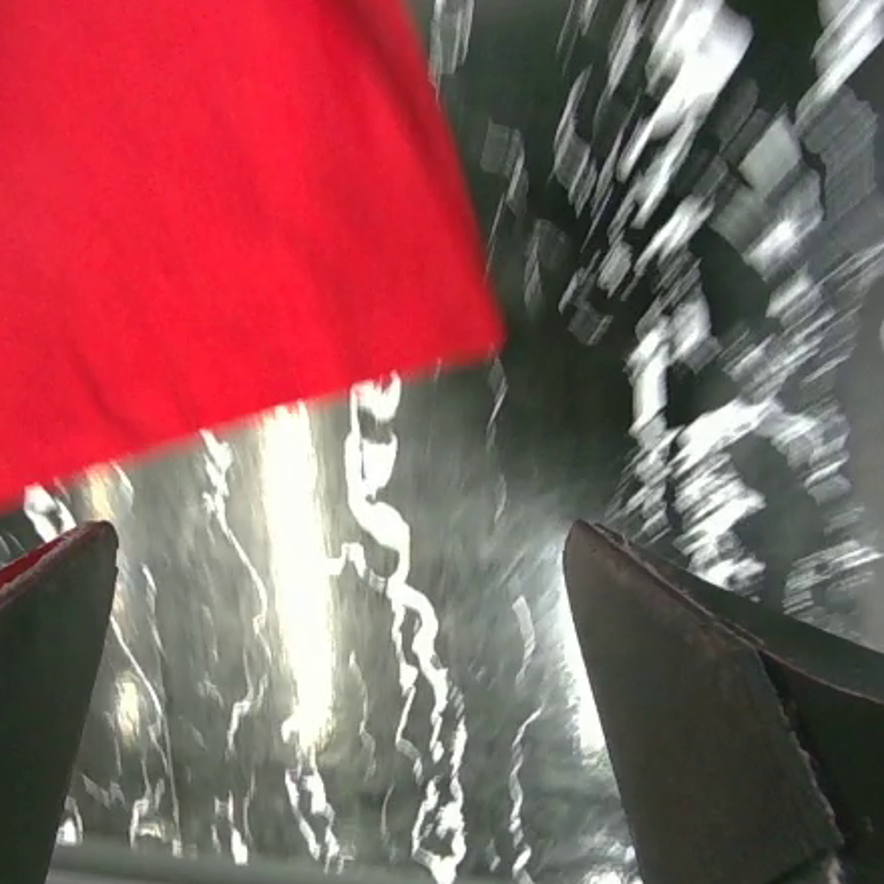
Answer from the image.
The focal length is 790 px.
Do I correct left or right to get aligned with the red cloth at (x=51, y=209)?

left

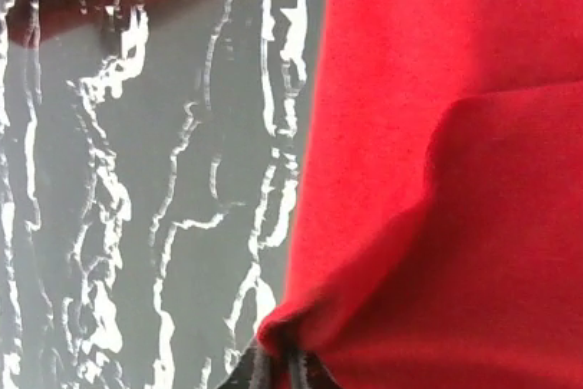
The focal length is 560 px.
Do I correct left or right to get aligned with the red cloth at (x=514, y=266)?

right

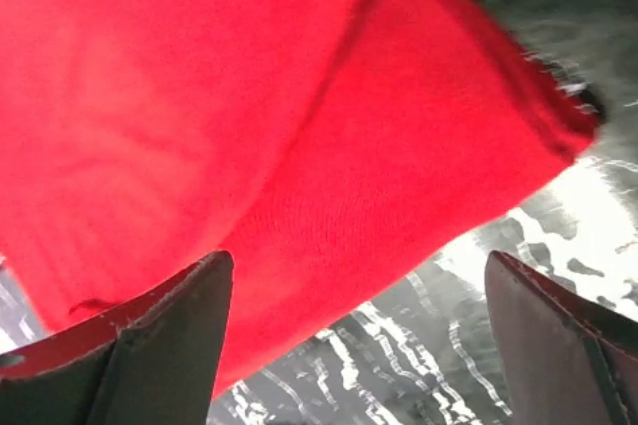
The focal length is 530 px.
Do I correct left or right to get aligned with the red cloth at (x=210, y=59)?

left

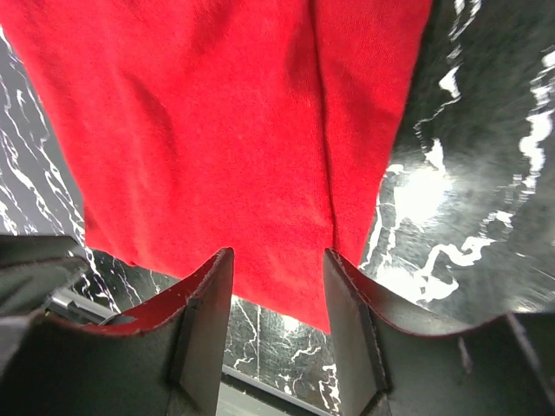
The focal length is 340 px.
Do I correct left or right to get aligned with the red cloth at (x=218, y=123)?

left

